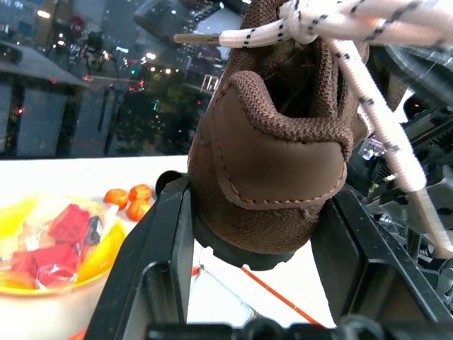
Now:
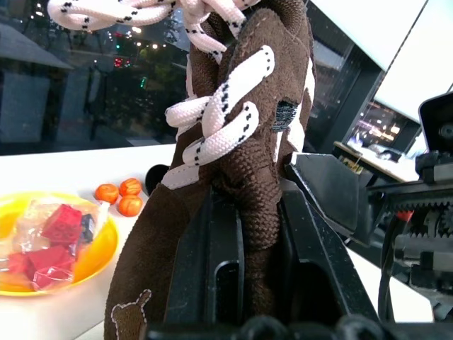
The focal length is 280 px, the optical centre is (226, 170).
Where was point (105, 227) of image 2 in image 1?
[113, 230]
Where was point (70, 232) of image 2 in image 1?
[76, 231]
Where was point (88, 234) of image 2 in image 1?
[95, 236]
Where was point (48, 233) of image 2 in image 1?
[54, 232]
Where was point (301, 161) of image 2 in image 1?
moved
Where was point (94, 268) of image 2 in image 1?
[99, 270]
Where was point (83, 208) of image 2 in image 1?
[91, 209]
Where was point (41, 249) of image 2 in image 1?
[46, 247]
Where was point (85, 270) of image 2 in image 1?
[90, 272]
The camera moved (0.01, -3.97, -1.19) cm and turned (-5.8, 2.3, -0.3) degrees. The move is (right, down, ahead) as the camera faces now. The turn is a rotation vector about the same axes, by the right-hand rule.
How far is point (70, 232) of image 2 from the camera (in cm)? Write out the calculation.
Match in image 1: (76, 231)
Lens distortion: small
Corrected for the turn = (76, 231) rotated by (5.8, -2.3, 0.3) degrees = (64, 202)
Shift in y = 202 - 232 = -30 px
Pixels from centre = 202 - 170 = 32 px
Depth = (focal length * move down - pixels from centre * move ahead) / shift = (280 * (-3.97) - 32 * (-1.19)) / (-30) = (-1111.6 - (-38.08)) / (-30) = -1073.52 / (-30) = 35.8 cm
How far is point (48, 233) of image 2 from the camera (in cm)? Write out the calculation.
Match in image 1: (54, 232)
Lens distortion: small
Corrected for the turn = (54, 232) rotated by (5.8, -2.3, 0.3) degrees = (41, 203)
Shift in y = 203 - 233 = -30 px
Pixels from centre = 203 - 170 = 33 px
Depth = (focal length * move down - pixels from centre * move ahead) / shift = (280 * (-3.97) - 33 * (-1.19)) / (-30) = (-1111.6 - (-39.27)) / (-30) = -1072.33 / (-30) = 35.7 cm
